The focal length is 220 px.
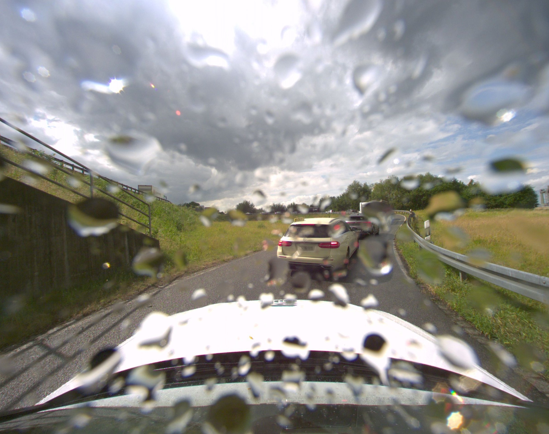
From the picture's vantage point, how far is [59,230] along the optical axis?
210 inches

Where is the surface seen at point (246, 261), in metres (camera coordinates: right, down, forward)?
(-0.96, 1.52, 7.59)

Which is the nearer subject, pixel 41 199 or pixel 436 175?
pixel 41 199

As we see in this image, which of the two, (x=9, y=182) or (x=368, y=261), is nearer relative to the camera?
(x=9, y=182)

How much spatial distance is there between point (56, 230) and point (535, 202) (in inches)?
3200

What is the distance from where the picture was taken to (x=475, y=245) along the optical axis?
944 cm

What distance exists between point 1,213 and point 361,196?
81.0 metres

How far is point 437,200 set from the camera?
185 ft

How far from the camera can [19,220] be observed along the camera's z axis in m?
4.64

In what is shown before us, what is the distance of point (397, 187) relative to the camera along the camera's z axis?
68472 mm

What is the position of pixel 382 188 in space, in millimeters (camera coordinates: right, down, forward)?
(35003, -9202, 71284)

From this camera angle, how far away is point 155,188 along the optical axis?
44.9 m

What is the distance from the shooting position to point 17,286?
4489 mm

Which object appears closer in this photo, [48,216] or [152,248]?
[48,216]

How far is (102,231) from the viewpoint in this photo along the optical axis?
6.25 m

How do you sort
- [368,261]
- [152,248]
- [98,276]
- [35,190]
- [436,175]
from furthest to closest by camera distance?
[436,175] → [152,248] → [368,261] → [98,276] → [35,190]

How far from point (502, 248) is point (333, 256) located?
7.84 m

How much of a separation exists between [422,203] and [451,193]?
7407 millimetres

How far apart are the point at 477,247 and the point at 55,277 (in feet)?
44.8

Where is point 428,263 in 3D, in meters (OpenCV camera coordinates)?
(4.00, 1.19, 5.71)

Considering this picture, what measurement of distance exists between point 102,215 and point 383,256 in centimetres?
902

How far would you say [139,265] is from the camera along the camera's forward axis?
6313mm

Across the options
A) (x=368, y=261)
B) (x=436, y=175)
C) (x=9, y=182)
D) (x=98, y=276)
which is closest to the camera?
(x=9, y=182)
